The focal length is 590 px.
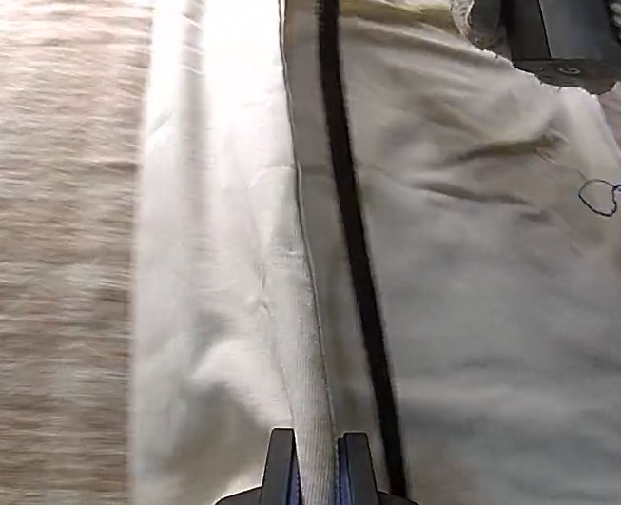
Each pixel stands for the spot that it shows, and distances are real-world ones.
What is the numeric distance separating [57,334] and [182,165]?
0.079 meters

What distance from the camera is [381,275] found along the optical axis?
0.227m

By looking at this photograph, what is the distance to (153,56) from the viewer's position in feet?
0.873

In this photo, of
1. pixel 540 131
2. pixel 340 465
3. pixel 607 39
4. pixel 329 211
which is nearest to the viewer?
pixel 340 465

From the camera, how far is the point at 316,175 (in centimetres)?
24.7

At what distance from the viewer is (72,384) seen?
0.164m

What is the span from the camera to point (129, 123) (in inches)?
9.33

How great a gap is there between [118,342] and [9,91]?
13.9 centimetres

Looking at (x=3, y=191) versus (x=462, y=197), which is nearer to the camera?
(x=3, y=191)

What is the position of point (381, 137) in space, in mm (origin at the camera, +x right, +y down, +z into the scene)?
(34, -56, 280)

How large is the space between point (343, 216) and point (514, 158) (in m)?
0.130

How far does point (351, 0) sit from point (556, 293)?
220 mm

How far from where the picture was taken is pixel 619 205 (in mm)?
323

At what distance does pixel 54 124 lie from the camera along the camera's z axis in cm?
22.7

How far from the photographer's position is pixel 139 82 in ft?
0.836

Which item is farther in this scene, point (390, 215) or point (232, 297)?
point (390, 215)

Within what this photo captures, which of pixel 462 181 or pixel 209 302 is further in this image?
pixel 462 181

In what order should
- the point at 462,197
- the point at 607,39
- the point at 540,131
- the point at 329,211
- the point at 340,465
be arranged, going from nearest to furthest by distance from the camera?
the point at 340,465
the point at 607,39
the point at 329,211
the point at 462,197
the point at 540,131

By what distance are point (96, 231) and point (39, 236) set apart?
0.021m

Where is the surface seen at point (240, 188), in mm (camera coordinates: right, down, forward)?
(-23, -21, 188)

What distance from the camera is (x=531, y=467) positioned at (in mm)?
195

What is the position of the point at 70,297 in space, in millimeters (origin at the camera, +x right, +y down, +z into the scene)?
(-79, 14, 181)
